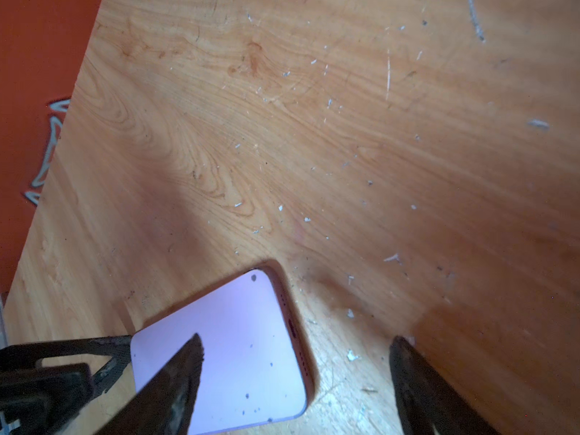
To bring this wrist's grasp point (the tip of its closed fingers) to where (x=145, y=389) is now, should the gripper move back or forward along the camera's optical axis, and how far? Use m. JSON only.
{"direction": "back", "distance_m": 0.025}

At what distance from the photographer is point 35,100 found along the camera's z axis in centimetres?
33.9

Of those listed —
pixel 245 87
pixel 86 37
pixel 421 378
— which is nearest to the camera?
pixel 421 378

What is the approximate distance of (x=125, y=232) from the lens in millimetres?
229

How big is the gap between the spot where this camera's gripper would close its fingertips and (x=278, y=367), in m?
0.041

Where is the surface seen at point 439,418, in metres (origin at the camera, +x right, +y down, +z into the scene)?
(0.039, 0.049, 0.064)

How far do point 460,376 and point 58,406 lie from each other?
16.9 cm

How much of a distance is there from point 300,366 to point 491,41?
0.519 feet

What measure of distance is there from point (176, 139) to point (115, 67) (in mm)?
152

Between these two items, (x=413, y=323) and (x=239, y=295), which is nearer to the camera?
(x=413, y=323)

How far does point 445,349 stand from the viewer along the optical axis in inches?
3.80

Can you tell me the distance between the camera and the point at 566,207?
81mm

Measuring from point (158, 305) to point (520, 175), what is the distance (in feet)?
0.755

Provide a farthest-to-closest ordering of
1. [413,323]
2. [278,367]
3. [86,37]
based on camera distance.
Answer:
[86,37] → [278,367] → [413,323]

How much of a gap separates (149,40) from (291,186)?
0.717ft

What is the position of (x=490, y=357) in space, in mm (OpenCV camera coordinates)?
(74, 48, 89)

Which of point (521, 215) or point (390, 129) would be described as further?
point (390, 129)

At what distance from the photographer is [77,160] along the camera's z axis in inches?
11.79

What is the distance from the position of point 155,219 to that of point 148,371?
10.6cm

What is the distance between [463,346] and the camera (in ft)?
0.307

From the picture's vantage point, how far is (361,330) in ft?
0.373

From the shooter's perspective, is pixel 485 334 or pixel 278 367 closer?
pixel 485 334

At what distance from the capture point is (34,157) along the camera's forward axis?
14.55 inches

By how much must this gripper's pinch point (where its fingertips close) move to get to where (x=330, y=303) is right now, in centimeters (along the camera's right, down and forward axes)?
(1.9, -0.8, 2.7)

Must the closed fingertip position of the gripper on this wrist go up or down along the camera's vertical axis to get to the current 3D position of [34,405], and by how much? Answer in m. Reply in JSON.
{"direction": "down", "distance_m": 0.026}

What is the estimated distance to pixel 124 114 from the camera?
24.7 cm

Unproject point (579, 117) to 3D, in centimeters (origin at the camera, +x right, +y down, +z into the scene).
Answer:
(10.0, -3.2, 8.0)
